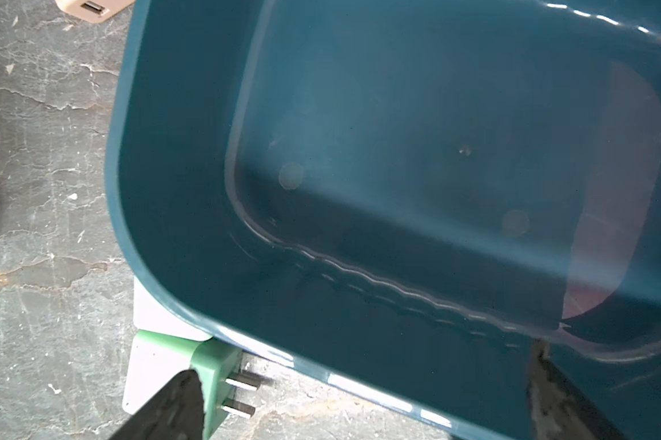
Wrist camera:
Along the gripper's forward direction, how far do the fingertips have left to the teal tray at x=187, y=304? Give it in meters. Answer: about 0.037 metres
Does the teal tray at x=187, y=304 appear on the left or right relative to the tool tip? Answer: left
